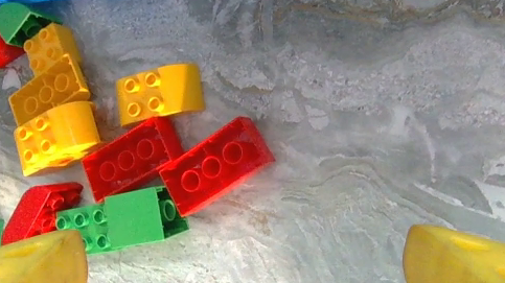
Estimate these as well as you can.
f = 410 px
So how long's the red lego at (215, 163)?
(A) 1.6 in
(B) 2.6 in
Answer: B
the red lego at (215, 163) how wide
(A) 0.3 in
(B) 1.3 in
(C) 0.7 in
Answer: B
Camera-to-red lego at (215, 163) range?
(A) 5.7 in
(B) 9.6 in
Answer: B
